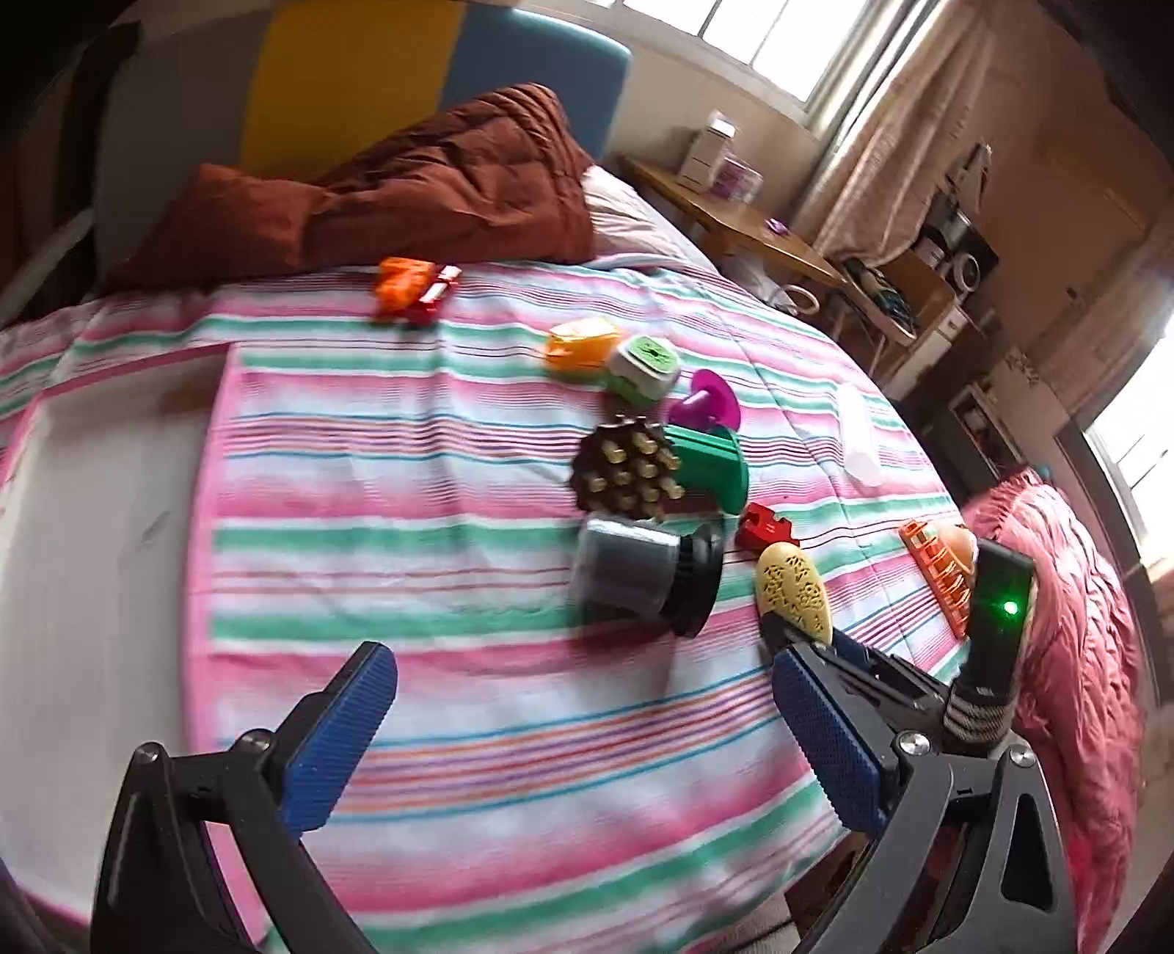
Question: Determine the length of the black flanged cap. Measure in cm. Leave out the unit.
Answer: 5.6

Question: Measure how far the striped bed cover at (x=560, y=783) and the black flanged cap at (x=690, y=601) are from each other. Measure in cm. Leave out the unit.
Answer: 10.2

